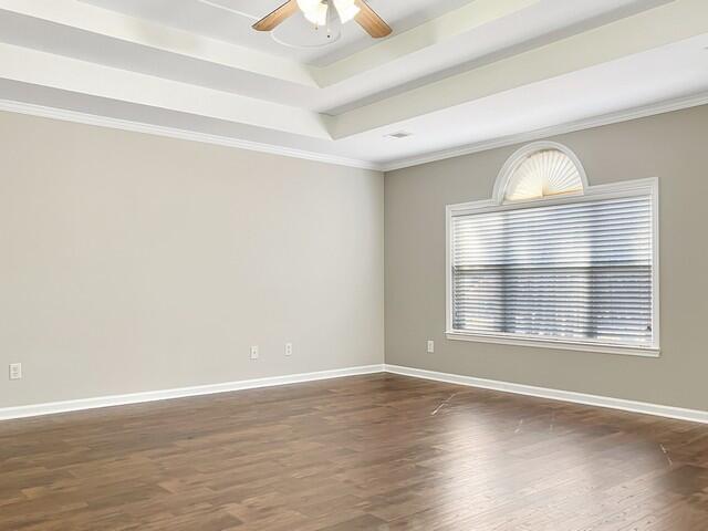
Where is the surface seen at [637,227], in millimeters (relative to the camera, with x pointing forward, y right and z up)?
(5215, 2396, 322)

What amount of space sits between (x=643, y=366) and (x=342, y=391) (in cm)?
274

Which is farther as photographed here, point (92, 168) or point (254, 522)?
point (92, 168)

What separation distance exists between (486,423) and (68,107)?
4199 millimetres

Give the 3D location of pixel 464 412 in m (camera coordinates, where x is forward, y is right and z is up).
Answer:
(5.10, 0.91, -1.21)

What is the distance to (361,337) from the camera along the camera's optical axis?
7.30 m

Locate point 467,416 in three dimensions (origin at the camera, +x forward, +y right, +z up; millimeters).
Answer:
(4930, 905, -1206)

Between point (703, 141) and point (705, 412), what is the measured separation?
209 cm

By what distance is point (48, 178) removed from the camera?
5.13m

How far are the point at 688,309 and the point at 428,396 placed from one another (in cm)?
233

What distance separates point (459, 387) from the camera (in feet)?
20.7

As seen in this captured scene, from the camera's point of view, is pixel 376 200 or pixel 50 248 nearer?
pixel 50 248

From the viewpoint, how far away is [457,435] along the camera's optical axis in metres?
4.32

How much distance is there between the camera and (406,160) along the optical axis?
282 inches

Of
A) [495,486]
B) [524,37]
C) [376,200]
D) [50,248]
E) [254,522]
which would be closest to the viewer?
[254,522]

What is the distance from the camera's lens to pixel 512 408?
523 cm

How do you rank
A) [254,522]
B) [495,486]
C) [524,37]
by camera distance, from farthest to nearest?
[524,37] → [495,486] → [254,522]

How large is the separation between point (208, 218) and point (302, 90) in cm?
165

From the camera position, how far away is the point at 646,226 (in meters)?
5.15

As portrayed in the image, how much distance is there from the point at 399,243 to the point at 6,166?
4.16 m

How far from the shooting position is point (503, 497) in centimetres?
306

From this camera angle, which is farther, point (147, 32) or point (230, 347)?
point (230, 347)

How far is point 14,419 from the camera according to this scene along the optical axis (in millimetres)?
4828
